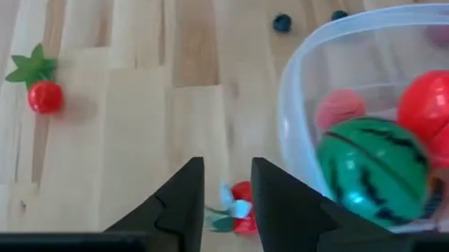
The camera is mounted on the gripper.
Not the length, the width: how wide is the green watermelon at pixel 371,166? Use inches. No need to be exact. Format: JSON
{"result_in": 2}
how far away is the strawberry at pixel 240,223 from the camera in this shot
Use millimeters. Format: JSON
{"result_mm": 183}
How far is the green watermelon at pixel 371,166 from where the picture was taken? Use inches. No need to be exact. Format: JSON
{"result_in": 6}
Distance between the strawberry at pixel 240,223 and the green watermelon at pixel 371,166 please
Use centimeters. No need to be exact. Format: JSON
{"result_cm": 8}
